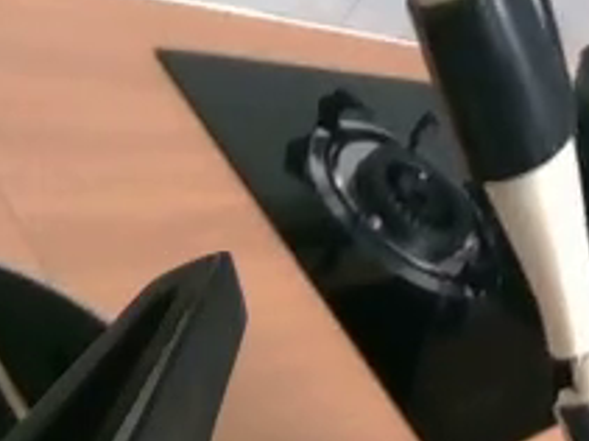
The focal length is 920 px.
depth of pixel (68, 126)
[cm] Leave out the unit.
67.0

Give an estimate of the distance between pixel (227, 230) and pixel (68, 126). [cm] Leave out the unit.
12.2

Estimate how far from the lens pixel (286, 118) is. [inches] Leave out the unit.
32.6

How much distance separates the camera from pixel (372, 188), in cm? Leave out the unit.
79.9

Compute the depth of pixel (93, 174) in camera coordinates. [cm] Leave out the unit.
64.9

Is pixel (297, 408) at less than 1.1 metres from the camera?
Yes.

